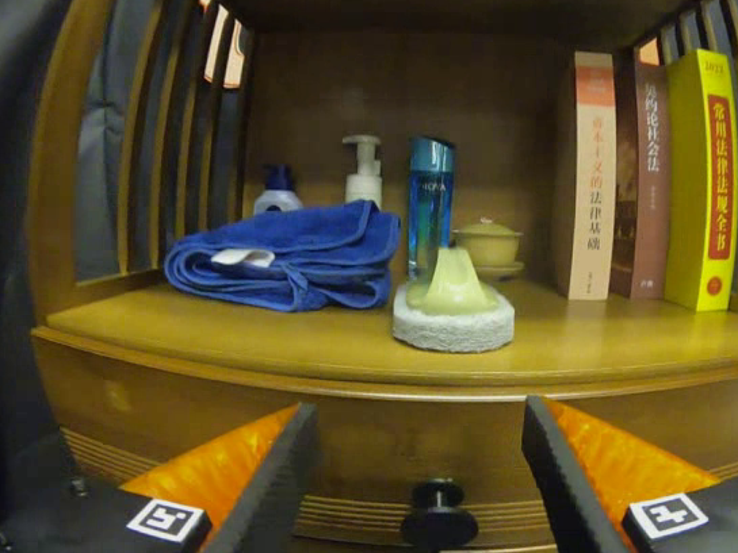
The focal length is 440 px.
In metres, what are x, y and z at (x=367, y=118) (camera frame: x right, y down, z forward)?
(-0.006, -0.244, 0.565)

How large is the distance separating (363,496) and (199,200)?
1.358ft

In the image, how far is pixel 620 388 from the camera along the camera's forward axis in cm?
20.3

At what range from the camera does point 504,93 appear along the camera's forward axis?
0.536m

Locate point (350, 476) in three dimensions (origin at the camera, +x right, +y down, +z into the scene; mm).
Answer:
(-14, 130, 228)

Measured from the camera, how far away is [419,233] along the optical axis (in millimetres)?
534

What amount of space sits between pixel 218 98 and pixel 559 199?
0.441 m

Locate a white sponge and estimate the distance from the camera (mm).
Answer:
(455, 311), 258 mm

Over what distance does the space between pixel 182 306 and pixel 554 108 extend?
53.0cm

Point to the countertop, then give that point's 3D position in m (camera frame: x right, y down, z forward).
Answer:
(298, 342), at (-0.044, 0.048, 0.273)

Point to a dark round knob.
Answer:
[439, 514]

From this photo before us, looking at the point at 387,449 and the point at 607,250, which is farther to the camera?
the point at 607,250

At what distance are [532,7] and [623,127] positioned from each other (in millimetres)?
213

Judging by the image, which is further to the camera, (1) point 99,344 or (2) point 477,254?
(2) point 477,254

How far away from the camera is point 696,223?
1.054ft

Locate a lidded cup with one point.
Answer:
[488, 244]

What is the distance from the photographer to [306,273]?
13.30 inches

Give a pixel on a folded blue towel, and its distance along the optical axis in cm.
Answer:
(287,256), 36.0 cm

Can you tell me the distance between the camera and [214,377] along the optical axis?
0.230 m

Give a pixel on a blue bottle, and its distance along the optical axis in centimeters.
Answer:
(431, 202), 51.8 centimeters

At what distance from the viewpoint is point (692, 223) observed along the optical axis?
1.074 feet

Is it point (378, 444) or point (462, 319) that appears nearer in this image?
point (378, 444)

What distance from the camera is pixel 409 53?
540 millimetres
